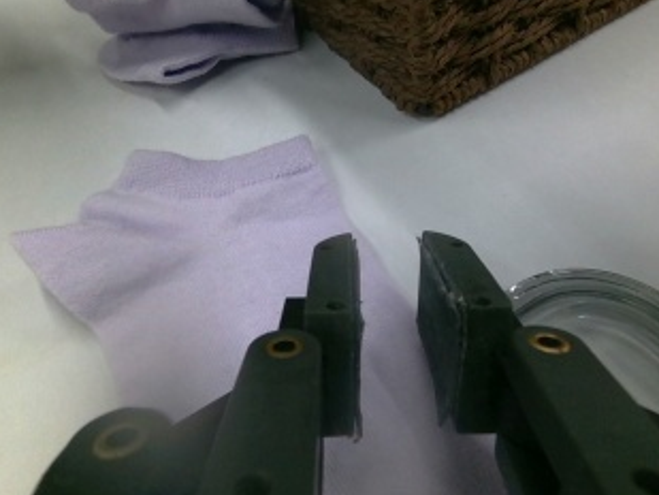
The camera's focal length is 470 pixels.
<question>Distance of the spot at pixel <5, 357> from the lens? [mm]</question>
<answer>141 millimeters</answer>
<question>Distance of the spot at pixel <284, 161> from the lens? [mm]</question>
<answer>167 millimeters</answer>
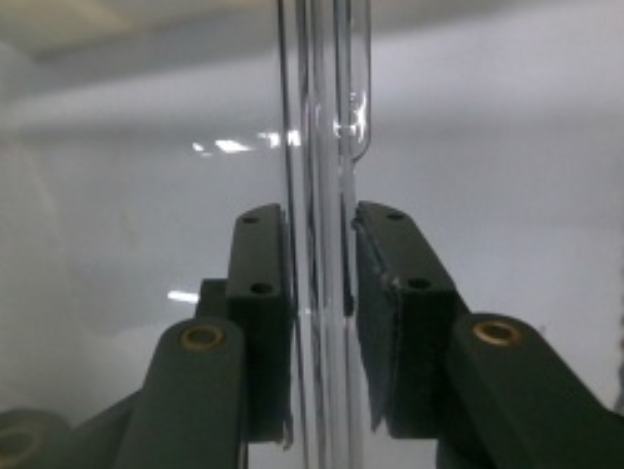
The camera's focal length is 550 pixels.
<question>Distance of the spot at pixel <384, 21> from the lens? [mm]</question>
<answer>190 millimeters</answer>
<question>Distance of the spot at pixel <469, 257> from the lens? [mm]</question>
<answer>159 millimeters</answer>
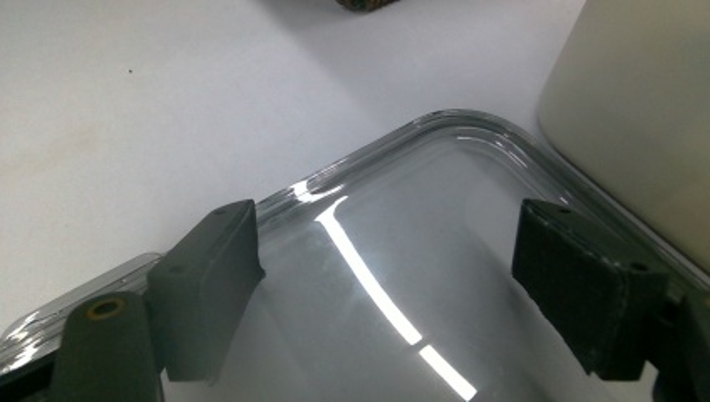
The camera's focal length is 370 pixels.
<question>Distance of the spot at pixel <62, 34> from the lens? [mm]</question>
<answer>167 millimeters</answer>
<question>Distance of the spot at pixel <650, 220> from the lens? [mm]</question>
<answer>111 millimeters</answer>
